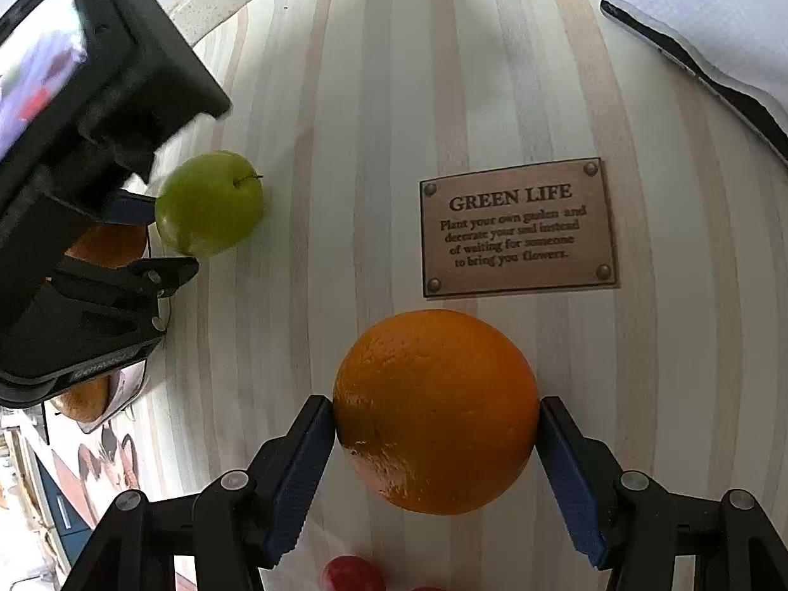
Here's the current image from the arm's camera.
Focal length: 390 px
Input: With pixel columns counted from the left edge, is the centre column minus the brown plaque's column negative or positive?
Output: negative
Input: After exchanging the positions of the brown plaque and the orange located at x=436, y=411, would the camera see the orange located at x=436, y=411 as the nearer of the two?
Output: no
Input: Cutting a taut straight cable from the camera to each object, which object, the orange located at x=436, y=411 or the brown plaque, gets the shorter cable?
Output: the orange
